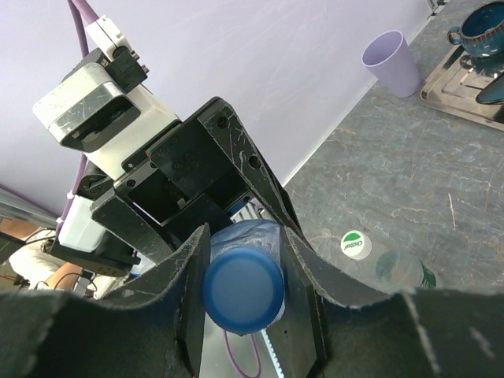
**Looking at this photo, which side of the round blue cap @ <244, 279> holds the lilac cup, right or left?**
Right.

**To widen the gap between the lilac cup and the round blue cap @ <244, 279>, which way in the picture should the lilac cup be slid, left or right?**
Right.

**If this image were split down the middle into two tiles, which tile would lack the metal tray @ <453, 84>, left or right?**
Left.

